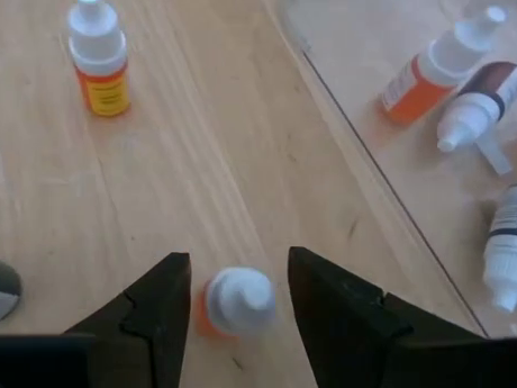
Operator: need to line up on the orange-labelled bottle seen at (97, 62), how much each way
(Unit: inches) Roughly is fine.
Robot: Left: 2 inches and up: 2 inches.
Operator: How far is it from the fingertips to the white cap seen at (236, 300), in inches? Roughly is fine.
Robot: 1 inch.
Operator: how far do I still have to push forward to be even with the orange-labelled bottle seen at (97, 62)
(Unit: inches) Roughly is fine.
Robot: 1 inch.
